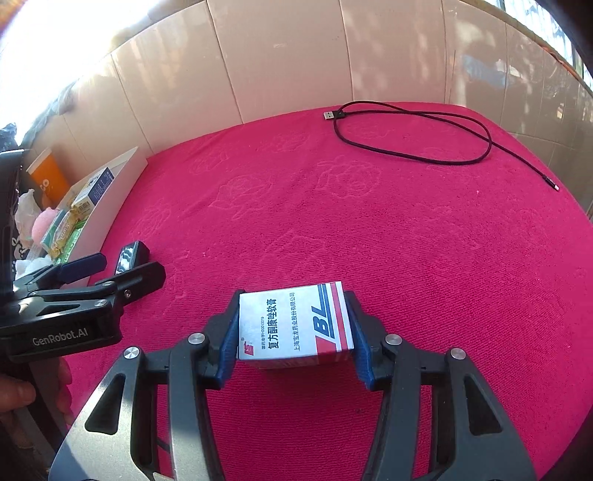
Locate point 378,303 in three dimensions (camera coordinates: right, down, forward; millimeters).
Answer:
(49, 36, 122)

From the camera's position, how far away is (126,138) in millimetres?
336

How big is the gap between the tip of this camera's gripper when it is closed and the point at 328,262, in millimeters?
37

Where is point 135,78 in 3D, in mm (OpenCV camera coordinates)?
(-281, -291, 251)

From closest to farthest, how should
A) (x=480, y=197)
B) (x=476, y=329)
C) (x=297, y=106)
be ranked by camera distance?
1. (x=476, y=329)
2. (x=480, y=197)
3. (x=297, y=106)

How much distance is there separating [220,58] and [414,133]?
0.310m

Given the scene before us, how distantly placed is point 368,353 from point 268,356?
0.128ft

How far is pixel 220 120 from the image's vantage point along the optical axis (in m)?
0.348

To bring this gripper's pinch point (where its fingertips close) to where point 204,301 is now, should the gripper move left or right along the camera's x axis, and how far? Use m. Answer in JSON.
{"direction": "left", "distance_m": 0.063}

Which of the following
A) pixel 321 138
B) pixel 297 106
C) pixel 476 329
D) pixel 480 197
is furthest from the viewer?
pixel 297 106

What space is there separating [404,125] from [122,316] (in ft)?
1.272

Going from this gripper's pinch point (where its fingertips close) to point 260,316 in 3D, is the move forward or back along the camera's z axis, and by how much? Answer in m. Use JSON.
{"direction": "back", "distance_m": 0.034}

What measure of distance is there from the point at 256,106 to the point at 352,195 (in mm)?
268

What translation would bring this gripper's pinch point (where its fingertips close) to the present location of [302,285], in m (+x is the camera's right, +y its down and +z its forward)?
(0.005, -0.010, 0.012)

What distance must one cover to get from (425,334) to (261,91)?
1.271ft

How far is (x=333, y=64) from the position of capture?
28.2 cm

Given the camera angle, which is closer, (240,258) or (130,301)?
(130,301)

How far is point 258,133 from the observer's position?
30.9cm

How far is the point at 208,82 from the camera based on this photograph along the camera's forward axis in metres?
0.292

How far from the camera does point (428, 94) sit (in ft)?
1.000

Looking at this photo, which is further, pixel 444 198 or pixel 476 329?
pixel 444 198

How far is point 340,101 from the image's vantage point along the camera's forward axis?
33.2 centimetres

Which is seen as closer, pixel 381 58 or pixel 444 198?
pixel 444 198

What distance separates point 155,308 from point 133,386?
0.391ft

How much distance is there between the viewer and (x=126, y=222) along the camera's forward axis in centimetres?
24.0

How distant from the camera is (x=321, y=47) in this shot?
26.0cm

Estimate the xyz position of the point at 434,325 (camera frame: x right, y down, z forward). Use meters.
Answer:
(0.080, 0.047, 0.105)
